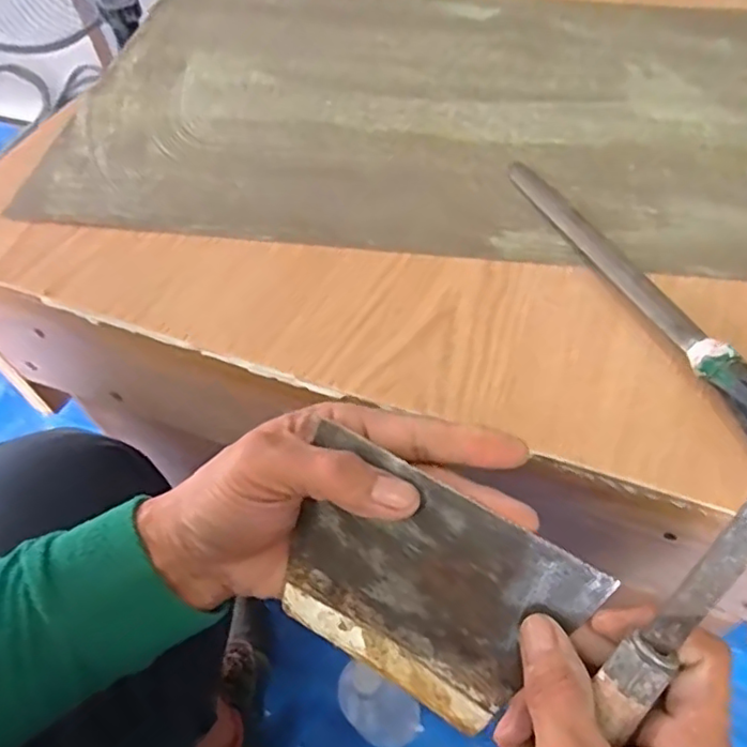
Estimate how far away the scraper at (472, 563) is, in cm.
29.6
